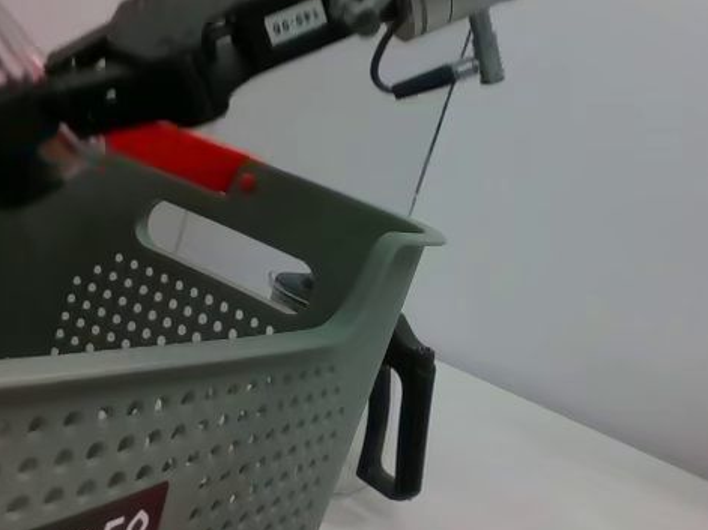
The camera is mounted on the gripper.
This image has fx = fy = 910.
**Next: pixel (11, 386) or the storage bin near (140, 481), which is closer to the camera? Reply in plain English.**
Pretty sure it's pixel (11, 386).

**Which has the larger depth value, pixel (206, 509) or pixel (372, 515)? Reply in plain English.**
Pixel (372, 515) is farther.

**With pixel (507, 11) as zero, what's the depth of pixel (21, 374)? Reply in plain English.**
Around -74.9 cm, I think.

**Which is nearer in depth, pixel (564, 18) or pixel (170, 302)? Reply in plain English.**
The nearer one is pixel (170, 302).

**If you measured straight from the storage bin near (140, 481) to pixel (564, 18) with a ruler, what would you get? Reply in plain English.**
It comes to 78.6 cm.

